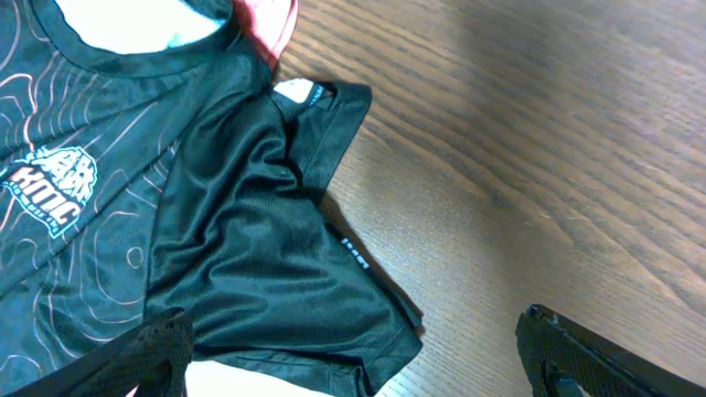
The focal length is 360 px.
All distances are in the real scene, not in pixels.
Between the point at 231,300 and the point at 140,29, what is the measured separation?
0.194 meters

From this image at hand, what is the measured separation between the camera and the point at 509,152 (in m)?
0.240

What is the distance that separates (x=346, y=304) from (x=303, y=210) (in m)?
0.068

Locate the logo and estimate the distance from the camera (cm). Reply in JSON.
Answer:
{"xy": [44, 188], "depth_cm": 24.7}

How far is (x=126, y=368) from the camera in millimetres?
69

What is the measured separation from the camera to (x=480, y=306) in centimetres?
23.6

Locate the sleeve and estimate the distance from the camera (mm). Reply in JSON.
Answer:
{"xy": [277, 254], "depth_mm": 245}

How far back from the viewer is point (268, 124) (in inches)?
8.93

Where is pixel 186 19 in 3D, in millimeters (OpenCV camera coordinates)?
(-113, -120, 237)

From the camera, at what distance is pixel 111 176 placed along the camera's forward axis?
0.243 meters

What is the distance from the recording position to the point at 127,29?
0.790 ft

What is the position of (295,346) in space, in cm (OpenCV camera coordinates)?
(-4.1, 9.9, 24.0)

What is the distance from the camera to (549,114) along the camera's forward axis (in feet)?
0.786

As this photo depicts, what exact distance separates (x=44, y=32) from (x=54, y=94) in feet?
0.144

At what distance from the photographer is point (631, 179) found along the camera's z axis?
23.1 centimetres

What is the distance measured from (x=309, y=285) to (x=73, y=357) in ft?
0.569
